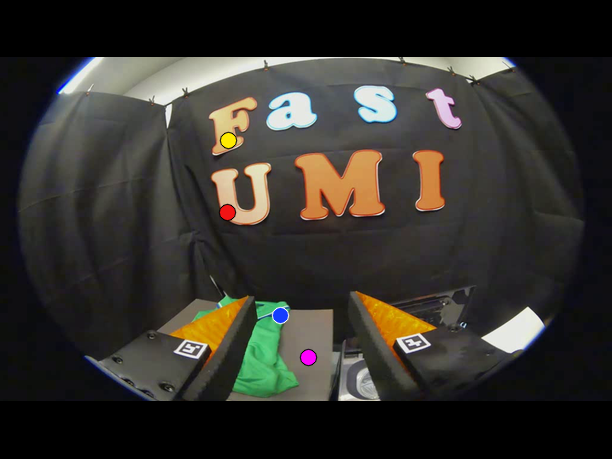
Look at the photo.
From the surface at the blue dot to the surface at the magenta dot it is 14.8 cm.
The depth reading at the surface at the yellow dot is 88.9 cm.
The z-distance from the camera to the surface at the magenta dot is 28.2 cm.
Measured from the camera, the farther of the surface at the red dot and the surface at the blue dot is the surface at the red dot.
